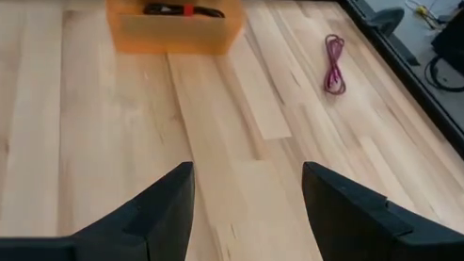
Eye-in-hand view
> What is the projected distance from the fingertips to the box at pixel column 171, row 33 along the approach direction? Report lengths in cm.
Looks like 32.4 centimeters.
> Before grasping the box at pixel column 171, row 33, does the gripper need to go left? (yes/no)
yes
